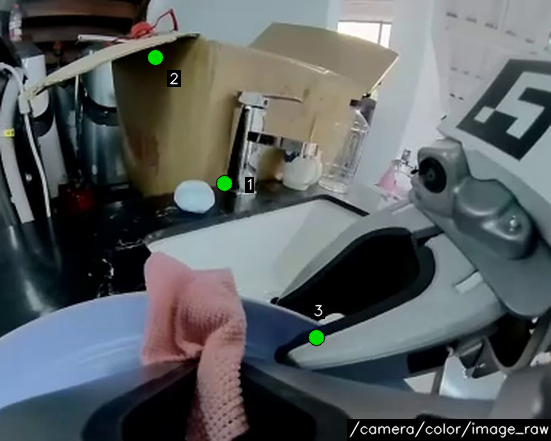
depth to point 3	0.097 metres
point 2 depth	0.337 metres
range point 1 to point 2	0.284 metres
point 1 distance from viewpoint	0.416 metres
